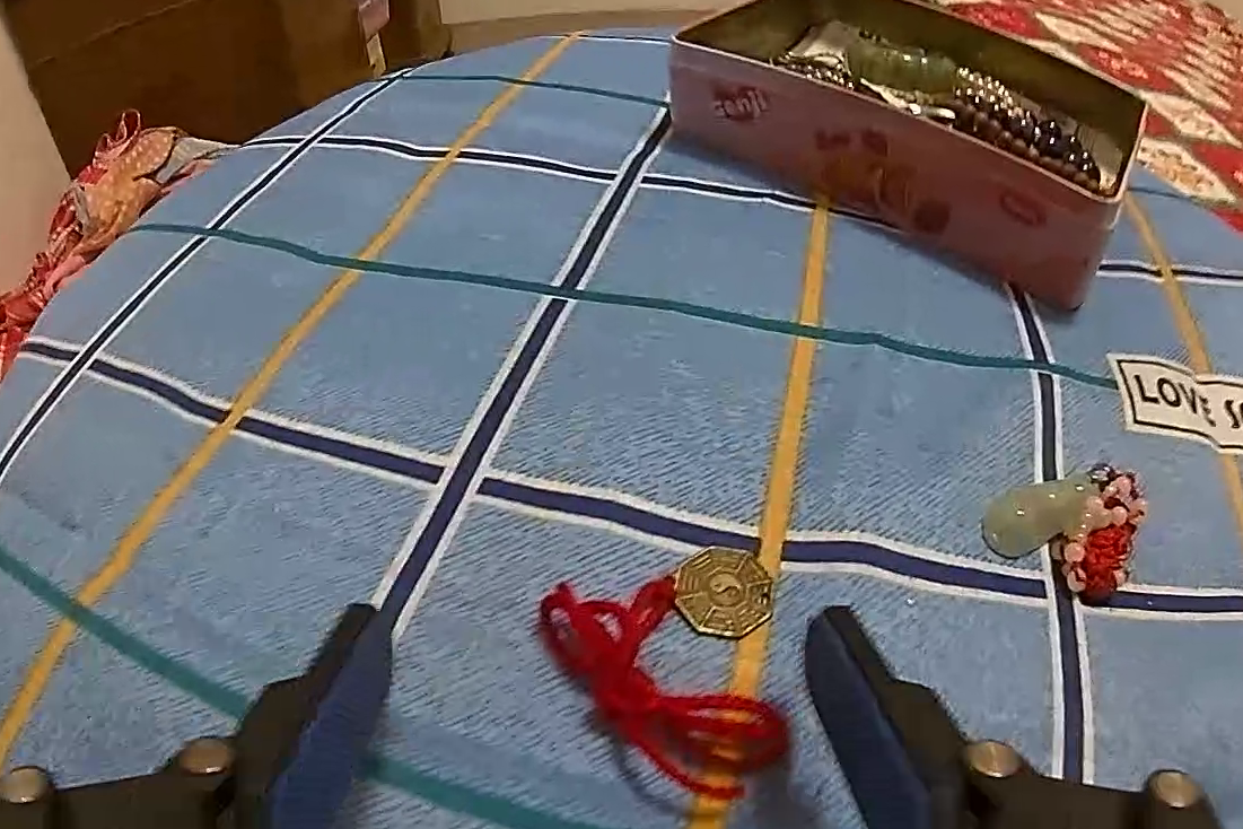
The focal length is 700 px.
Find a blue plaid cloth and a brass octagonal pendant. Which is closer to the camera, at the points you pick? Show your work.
Blue plaid cloth: pixel (365, 380), depth ≈ 19.9 cm
Brass octagonal pendant: pixel (725, 591), depth ≈ 15.1 cm
Comparison: 15.1 < 19.9
Closer to the camera: brass octagonal pendant
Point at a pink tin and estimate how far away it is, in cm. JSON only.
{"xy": [893, 188], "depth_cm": 23.7}
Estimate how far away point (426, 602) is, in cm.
15.1
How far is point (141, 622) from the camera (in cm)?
14.1
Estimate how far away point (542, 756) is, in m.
0.12
